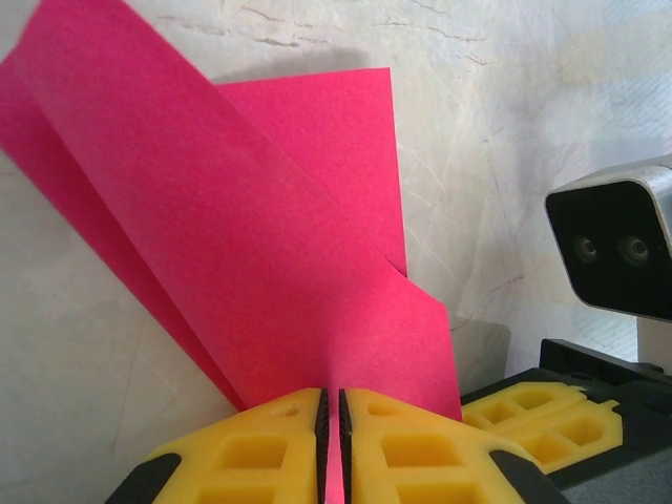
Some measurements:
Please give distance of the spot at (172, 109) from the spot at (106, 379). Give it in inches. 1.8
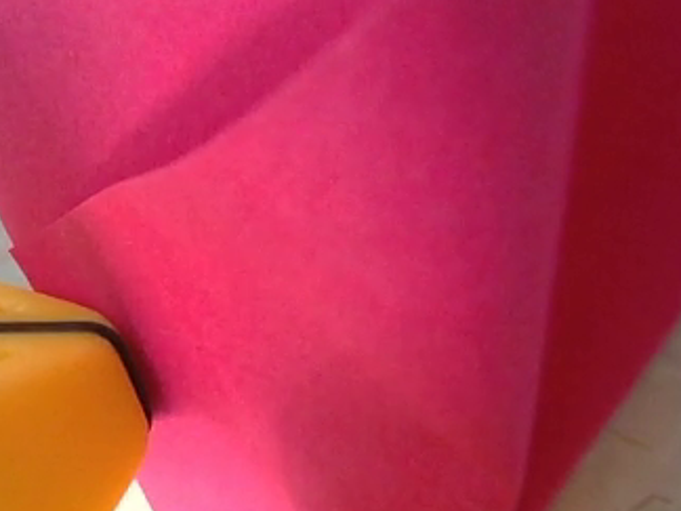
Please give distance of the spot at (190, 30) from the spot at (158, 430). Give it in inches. 1.8
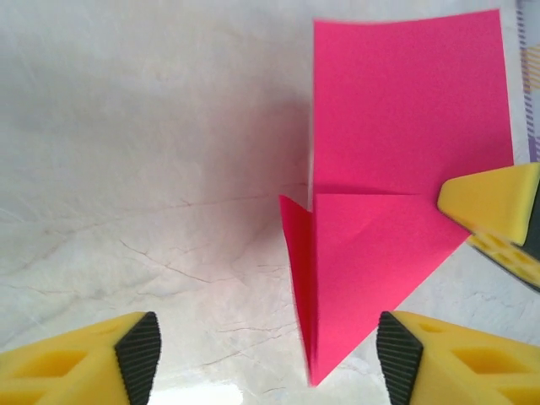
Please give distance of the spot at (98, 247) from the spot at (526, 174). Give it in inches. 8.0
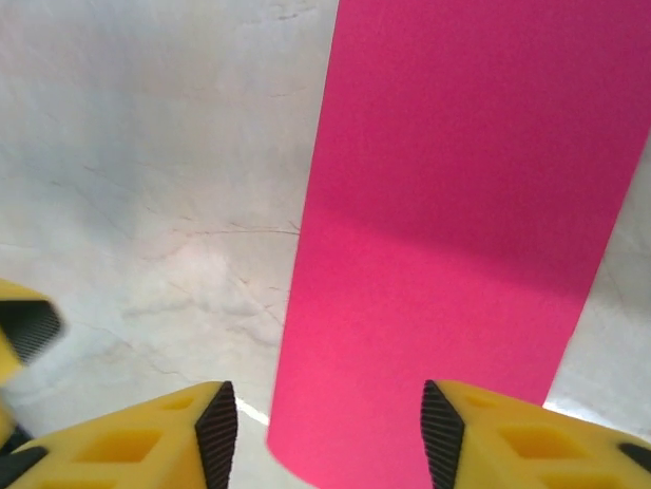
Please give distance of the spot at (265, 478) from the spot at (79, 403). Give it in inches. 6.8
